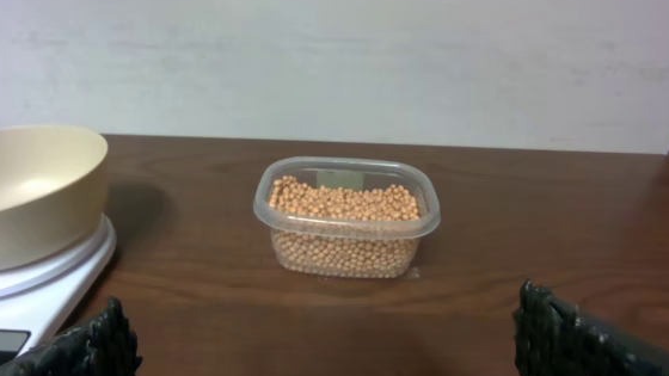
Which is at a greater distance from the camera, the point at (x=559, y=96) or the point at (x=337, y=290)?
the point at (x=559, y=96)
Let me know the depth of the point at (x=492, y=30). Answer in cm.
54.8cm
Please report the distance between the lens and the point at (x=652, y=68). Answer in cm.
58.1cm
